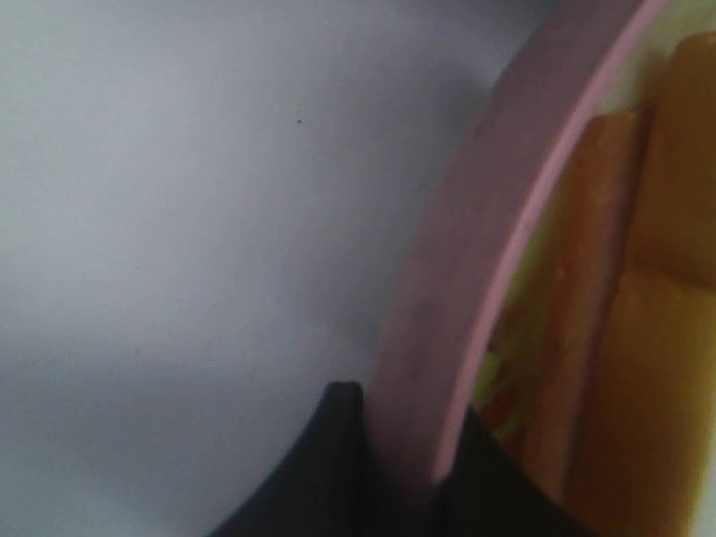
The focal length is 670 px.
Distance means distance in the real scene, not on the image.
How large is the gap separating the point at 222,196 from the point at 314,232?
0.128 ft

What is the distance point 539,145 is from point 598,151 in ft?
0.104

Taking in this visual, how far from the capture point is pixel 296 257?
249 millimetres

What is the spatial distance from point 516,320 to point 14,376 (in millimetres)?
159

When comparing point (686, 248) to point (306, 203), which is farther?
point (306, 203)

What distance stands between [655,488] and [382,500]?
0.045m

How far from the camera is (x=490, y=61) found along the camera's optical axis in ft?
0.899

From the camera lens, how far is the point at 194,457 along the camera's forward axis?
0.815 feet

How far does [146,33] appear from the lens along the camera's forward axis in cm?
19.9

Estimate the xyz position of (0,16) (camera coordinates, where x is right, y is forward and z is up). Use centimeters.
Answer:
(-9.3, 17.9, 6.6)

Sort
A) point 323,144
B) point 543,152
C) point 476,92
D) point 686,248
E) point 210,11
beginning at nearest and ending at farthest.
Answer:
point 543,152
point 686,248
point 210,11
point 323,144
point 476,92

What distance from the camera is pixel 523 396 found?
11.9 cm

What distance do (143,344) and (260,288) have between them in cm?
4.4

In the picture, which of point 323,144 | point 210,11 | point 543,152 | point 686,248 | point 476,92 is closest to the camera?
point 543,152

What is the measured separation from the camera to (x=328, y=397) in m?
0.108

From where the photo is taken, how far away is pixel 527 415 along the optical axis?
120 millimetres

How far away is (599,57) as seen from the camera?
0.081 meters

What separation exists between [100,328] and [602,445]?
0.530 feet

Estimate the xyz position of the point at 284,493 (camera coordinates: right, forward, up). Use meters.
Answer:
(-0.009, 0.081, -0.027)

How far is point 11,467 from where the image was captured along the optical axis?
212 millimetres

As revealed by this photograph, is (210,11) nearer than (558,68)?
No

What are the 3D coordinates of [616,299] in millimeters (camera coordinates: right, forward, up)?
(43, 108, -5)
